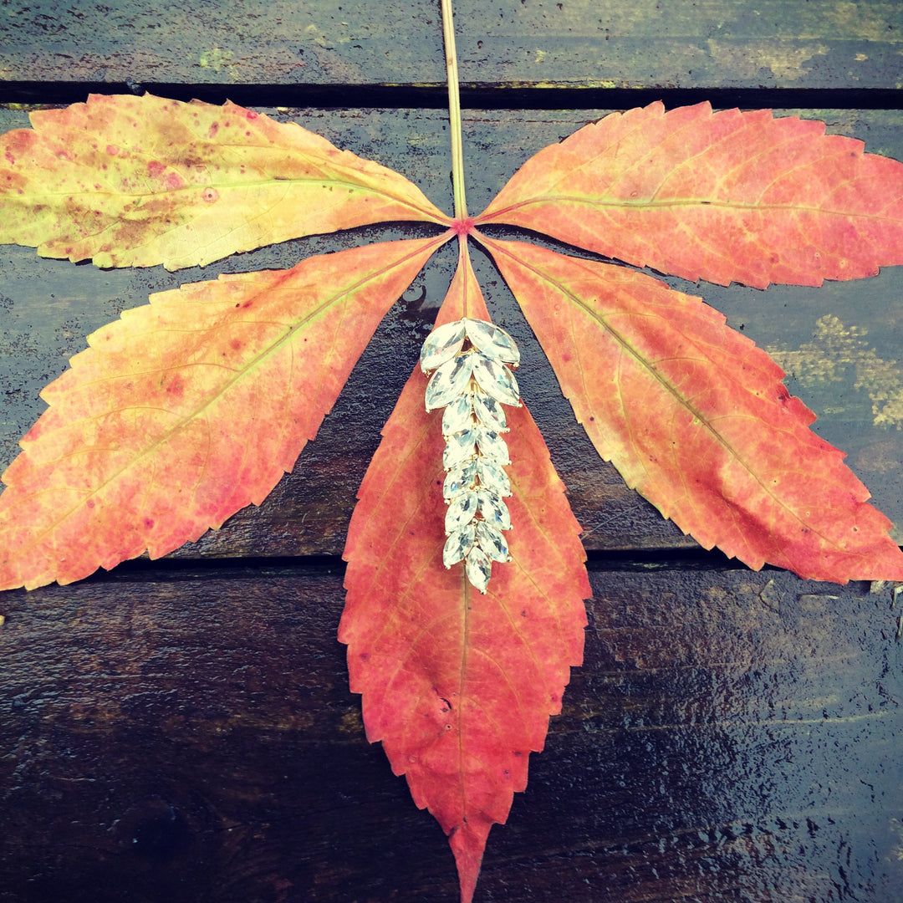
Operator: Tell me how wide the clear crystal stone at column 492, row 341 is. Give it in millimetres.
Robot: 5 millimetres
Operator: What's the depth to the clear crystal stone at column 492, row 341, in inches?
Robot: 5.9 inches
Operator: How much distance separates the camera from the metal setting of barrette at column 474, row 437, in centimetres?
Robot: 14.7 centimetres
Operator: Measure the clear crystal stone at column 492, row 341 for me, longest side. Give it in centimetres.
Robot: 1.2 centimetres
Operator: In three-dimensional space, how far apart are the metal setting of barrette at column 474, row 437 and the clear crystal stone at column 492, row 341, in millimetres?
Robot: 18 millimetres
